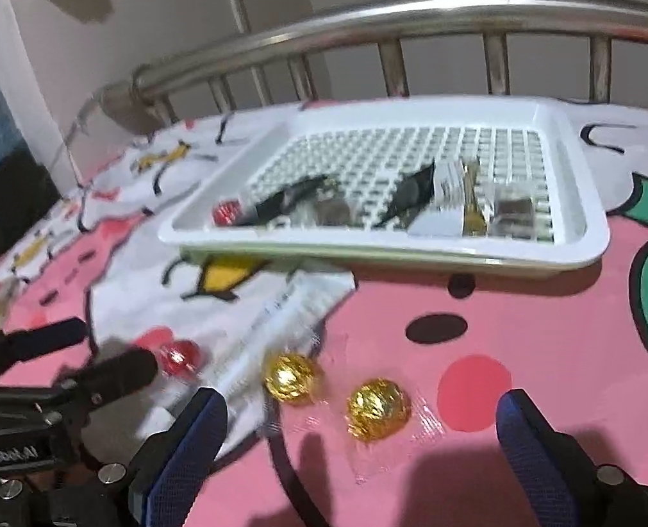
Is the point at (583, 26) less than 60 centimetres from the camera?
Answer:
Yep.
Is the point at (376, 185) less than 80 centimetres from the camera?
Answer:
Yep.
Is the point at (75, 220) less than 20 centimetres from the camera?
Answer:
Nope.
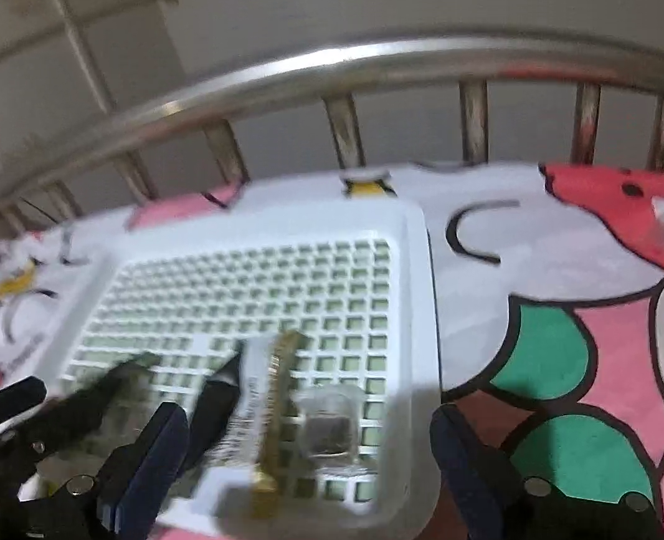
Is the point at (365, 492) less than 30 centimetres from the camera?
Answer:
Yep.
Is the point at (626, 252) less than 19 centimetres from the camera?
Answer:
Nope.
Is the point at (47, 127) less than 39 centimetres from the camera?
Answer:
Nope.
